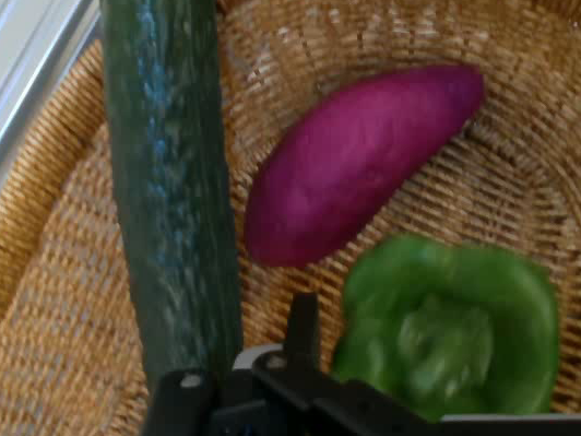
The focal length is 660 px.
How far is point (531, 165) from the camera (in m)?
0.263
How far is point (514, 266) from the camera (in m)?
0.192
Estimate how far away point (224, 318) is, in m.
0.229
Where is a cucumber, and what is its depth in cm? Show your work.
Pixel: (165, 174)
Edges: (112, 164), (223, 155)
Apparent size = √((223 - 112)² + (164 - 155)²) = 111 px
Real size ≈ 3.7 cm
Depth = focal length · real size / apparent size = 660 · 3.7 / 111 = 22.0 cm
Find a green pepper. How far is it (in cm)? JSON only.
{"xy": [449, 328], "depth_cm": 19.0}
